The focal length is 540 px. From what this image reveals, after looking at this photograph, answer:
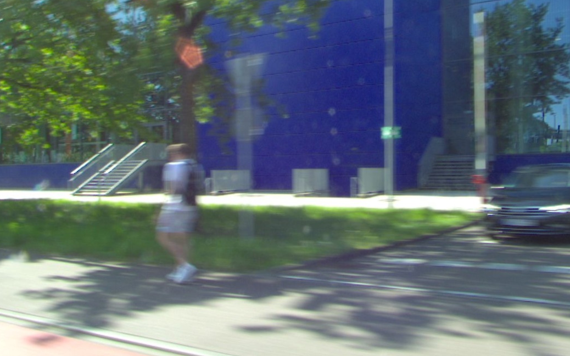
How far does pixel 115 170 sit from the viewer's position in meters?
29.3

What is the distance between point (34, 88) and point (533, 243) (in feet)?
59.6

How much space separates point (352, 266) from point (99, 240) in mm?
4732

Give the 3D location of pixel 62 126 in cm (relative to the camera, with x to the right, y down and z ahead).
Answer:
(-997, -223, 2423)

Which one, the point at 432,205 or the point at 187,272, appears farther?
the point at 432,205

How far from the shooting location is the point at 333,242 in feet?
34.3

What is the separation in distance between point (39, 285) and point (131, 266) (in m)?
1.41

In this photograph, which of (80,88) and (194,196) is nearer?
(194,196)

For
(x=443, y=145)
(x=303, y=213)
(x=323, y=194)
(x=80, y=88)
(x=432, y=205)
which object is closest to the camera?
(x=303, y=213)

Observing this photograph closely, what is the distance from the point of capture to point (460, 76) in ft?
99.2

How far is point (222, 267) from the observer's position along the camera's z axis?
7.94 m

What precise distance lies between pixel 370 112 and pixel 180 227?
64.1 ft

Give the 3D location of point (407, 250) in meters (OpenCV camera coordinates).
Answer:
(2.29, 1.30, 10.00)

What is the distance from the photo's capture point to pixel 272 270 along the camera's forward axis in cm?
767

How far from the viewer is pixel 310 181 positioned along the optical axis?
996 inches

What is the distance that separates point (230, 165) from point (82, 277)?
2240cm

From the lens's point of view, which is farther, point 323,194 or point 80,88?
point 323,194

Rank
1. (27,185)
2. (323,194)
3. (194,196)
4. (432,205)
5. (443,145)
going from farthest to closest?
(27,185) > (443,145) > (323,194) > (432,205) > (194,196)

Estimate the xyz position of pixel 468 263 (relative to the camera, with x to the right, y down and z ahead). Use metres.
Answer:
(2.85, 1.27, 8.35)

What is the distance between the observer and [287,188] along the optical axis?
28158 millimetres

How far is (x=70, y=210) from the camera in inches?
809

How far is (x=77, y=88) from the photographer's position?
65.7 feet

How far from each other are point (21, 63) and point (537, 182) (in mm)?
16682
